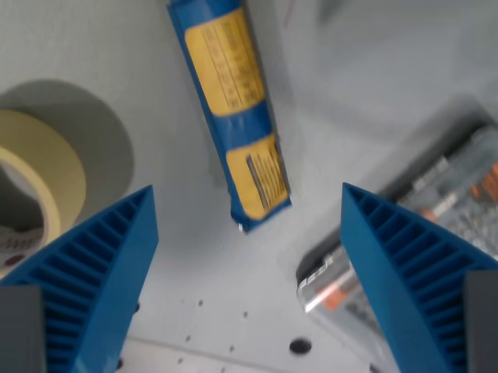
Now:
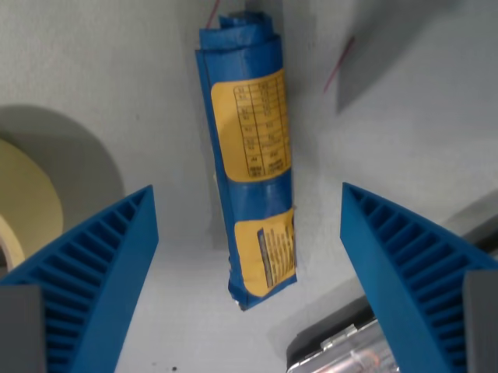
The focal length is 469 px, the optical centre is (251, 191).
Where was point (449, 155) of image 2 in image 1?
[407, 68]
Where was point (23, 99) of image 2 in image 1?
[36, 74]
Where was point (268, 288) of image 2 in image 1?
[265, 210]
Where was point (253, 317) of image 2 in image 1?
[259, 243]
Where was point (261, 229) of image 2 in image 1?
[249, 155]
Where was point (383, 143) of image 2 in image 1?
[346, 67]
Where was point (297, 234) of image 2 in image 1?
[285, 162]
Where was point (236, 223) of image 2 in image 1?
[227, 153]
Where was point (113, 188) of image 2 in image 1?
[122, 143]
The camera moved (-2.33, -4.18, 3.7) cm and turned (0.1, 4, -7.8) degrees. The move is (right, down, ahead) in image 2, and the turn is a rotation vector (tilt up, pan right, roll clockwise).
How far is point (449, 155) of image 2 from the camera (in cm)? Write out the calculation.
Match in image 1: (407, 68)
Lens distortion: small
Corrected for the turn = (407, 68) rotated by (-0.1, -4, 7.8) degrees = (386, 91)
Parallax in y = 91 − 155 = -64 px
Pixels from centre = 91 − 191 = -100 px
Depth = (focal length × move down − pixels from centre × move ahead) / parallax = (469 × (-4.18) − (-100) × 3.7) / (-64) = (-1960.42 − (-370)) / (-64) = -1590.42 / (-64) = 24.9 cm
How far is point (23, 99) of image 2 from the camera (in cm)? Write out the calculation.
Match in image 1: (36, 74)
Lens distortion: small
Corrected for the turn = (36, 74) rotated by (-0.1, -4, 7.8) degrees = (14, 40)
Parallax in y = 40 − 99 = -59 px
Pixels from centre = 40 − 191 = -151 px
Depth = (focal length × move down − pixels from centre × move ahead) / parallax = (469 × (-4.18) − (-151) × 3.7) / (-59) = (-1960.42 − (-558.7)) / (-59) = -1401.72 / (-59) = 23.8 cm
